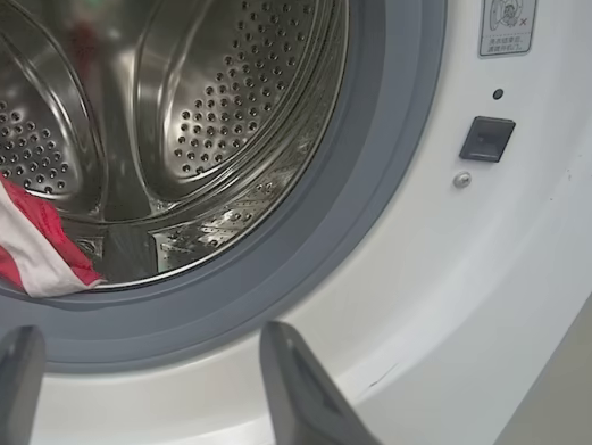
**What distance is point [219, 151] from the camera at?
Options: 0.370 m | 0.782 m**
0.370 m

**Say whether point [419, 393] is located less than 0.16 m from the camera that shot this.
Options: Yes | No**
No

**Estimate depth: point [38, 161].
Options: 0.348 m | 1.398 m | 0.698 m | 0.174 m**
0.348 m

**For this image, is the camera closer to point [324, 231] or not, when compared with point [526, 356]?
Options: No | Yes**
Yes

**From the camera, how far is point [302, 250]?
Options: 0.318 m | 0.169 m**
0.318 m

